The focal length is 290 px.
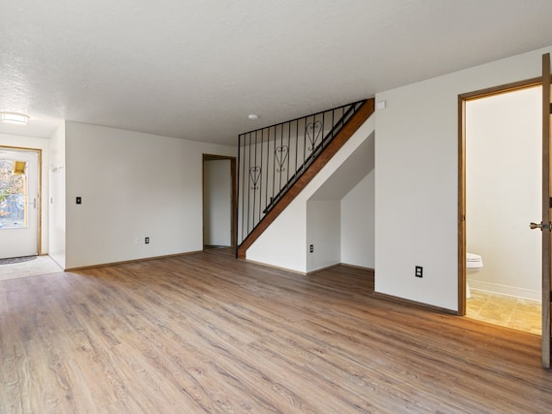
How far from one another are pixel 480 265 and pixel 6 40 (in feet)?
16.0

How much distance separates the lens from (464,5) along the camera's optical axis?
1852 mm

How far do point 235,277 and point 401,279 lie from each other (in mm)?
2135

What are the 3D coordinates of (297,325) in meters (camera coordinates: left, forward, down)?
(-0.18, 2.58, 1.05)

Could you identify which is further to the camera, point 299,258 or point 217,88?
point 299,258

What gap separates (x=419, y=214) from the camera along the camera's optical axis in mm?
3055

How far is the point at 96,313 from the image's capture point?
9.05 feet

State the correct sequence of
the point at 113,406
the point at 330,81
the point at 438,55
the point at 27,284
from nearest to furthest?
the point at 113,406, the point at 438,55, the point at 330,81, the point at 27,284

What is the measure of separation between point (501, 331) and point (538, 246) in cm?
148

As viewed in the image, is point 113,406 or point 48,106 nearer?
point 113,406

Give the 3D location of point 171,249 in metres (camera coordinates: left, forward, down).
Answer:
(2.03, 5.50, 0.82)

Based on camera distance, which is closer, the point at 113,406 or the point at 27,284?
the point at 113,406

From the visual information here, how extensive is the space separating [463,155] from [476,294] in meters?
1.85

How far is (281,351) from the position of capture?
83.8 inches

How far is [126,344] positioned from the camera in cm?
218

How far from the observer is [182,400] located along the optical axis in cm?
159

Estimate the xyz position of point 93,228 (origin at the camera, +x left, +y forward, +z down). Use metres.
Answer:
(2.95, 4.56, 0.34)

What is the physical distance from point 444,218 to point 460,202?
20 centimetres

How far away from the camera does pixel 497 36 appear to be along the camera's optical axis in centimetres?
221

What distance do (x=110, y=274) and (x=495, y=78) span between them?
507 cm

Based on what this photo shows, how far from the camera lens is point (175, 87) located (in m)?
3.05

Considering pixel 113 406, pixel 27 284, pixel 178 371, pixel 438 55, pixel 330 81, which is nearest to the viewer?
pixel 113 406

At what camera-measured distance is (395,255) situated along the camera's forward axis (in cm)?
323
